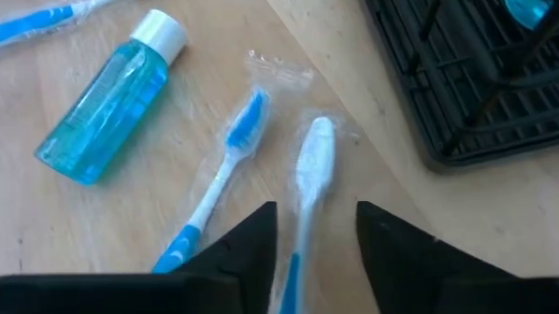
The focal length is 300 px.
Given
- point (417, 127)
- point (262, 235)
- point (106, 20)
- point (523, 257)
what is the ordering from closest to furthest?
point (262, 235) < point (523, 257) < point (417, 127) < point (106, 20)

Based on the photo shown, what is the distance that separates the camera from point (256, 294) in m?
0.070

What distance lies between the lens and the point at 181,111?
5.97 inches

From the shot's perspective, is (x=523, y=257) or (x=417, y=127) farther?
(x=417, y=127)

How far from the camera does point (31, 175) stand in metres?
0.156

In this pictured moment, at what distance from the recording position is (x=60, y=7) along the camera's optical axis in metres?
0.196

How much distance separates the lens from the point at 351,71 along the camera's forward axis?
14.0 cm

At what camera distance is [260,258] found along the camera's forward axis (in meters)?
0.072

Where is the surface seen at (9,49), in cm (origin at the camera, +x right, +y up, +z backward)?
(-17.5, 6.9, -19.9)

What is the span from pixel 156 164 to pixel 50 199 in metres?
0.057

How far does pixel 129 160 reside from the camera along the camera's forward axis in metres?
0.147

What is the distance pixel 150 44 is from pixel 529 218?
174mm

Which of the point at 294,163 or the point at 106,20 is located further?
the point at 106,20

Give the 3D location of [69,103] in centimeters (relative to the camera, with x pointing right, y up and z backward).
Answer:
(-11.7, 3.0, -17.0)

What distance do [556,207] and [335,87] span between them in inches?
3.72

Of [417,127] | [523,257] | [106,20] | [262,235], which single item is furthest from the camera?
[106,20]

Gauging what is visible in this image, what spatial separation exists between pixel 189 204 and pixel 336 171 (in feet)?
0.212

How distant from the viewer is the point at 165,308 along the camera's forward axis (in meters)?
0.035

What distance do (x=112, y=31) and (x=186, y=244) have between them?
0.145m

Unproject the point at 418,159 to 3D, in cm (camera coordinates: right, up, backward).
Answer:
(5.5, -0.1, -11.8)

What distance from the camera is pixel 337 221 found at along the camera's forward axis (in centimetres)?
11.6

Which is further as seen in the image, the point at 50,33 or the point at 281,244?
the point at 50,33

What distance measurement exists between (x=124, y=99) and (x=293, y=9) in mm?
97
